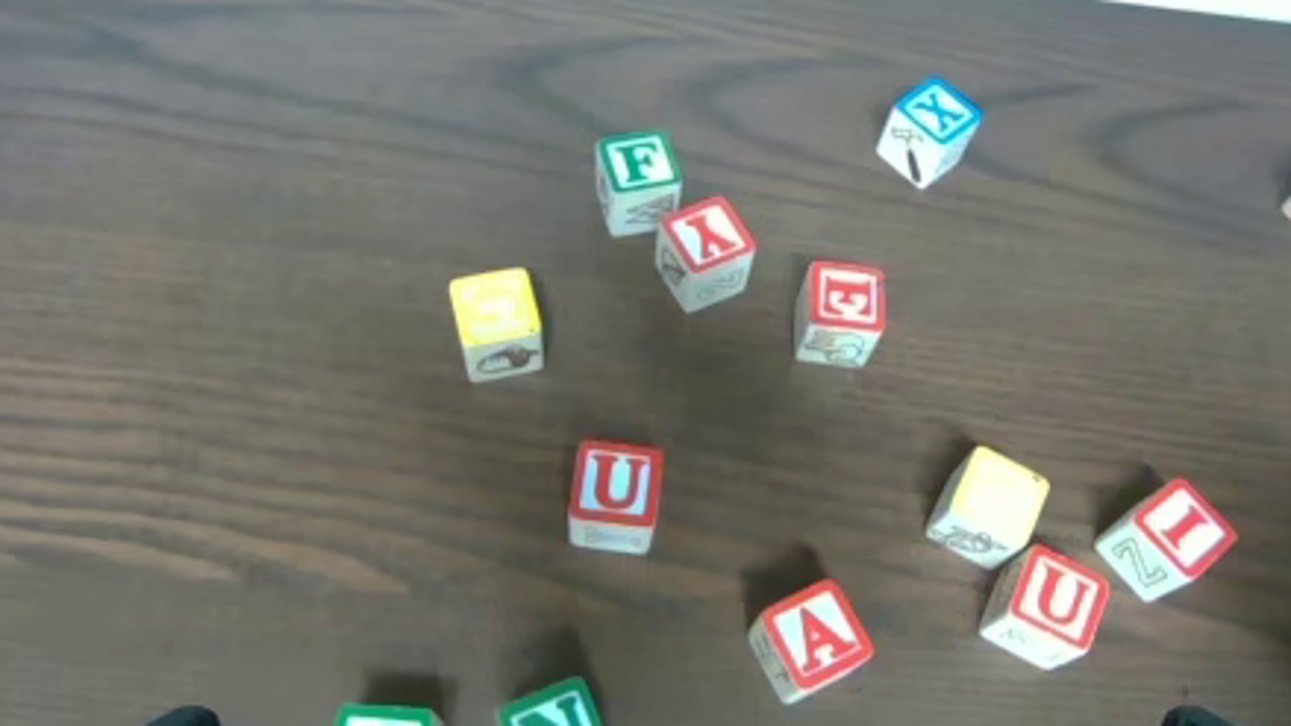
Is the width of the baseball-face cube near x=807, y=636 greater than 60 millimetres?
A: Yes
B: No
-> B
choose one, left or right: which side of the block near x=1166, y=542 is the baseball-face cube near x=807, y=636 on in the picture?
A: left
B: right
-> A
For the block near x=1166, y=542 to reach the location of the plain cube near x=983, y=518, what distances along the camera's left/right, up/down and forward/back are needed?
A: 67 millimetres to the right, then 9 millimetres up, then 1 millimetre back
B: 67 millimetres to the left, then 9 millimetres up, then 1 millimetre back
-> B
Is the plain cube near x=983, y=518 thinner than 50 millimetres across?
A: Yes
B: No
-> A
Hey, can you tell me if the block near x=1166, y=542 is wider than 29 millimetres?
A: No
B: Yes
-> B
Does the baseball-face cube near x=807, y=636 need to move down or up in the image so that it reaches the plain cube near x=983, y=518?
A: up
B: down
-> A
